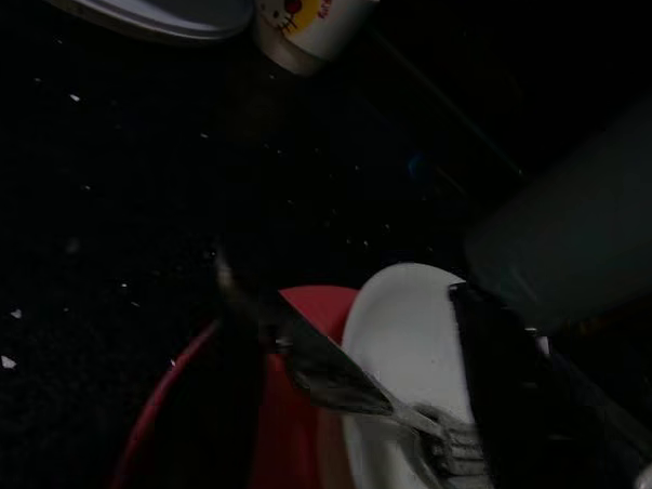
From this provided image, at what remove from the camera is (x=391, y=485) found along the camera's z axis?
147 millimetres

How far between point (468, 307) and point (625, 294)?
26.1 cm

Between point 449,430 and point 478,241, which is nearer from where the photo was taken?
point 449,430

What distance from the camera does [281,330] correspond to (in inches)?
3.37

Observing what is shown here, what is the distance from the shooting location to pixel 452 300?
3.95 inches

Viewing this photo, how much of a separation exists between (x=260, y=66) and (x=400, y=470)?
0.282 metres

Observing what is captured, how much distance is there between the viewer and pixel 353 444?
14.0 cm

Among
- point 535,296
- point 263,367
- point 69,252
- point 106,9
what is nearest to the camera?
point 263,367

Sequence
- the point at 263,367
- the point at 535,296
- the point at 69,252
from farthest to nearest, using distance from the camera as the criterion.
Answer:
the point at 535,296 → the point at 69,252 → the point at 263,367

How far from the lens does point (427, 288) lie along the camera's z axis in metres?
0.200

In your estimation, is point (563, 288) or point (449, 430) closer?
point (449, 430)

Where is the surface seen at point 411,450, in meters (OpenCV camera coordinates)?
(0.030, 0.073, 0.154)

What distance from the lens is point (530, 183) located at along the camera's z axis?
341 mm

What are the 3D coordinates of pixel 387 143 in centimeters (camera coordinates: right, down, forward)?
(5.3, -8.8, 38.0)

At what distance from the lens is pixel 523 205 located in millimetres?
333

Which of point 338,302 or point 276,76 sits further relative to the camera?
point 276,76

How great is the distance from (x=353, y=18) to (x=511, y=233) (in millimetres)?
198

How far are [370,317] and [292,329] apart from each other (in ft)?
0.305

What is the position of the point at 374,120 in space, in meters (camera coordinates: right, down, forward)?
(0.043, -0.110, 0.391)

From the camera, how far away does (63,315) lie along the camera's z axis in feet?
0.480

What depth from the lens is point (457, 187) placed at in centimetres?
41.9

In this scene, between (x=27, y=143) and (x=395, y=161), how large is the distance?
0.864ft

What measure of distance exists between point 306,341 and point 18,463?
9.4 centimetres
